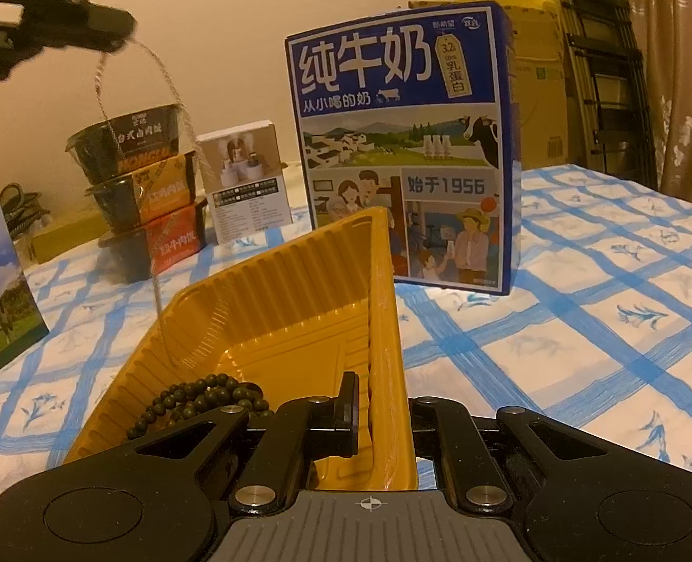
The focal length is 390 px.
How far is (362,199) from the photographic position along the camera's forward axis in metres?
0.404

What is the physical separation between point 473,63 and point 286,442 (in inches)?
12.86

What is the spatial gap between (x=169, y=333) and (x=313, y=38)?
0.311 m

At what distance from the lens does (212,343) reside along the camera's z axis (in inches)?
12.43

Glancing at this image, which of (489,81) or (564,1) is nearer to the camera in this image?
(489,81)

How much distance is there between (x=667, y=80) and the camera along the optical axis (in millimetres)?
1045

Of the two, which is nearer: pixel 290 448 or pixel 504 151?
pixel 290 448

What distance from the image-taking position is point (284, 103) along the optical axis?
3.678 feet

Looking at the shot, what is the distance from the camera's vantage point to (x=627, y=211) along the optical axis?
0.529 m

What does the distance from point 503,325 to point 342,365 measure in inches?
6.12

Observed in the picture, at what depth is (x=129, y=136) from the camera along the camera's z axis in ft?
1.627

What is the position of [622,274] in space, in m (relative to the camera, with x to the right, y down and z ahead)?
(0.305, -0.008, 0.357)

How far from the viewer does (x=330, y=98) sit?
1.209 feet

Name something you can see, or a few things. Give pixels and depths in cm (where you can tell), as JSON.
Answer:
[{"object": "dark green bead bracelet", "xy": [198, 398]}, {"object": "small white box", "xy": [248, 182], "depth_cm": 61.5}, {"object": "yellow tray", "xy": [287, 303], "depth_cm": 31.6}, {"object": "blue-checked tablecloth", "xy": [608, 303], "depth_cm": 31.8}, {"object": "necklace", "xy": [156, 261]}, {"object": "blue milk carton box", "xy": [403, 150], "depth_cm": 35.7}]

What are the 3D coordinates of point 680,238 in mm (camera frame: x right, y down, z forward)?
(482, -66, 415)

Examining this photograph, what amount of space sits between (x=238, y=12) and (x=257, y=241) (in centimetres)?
85.6

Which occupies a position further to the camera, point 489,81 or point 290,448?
point 489,81

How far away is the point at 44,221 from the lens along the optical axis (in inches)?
34.93
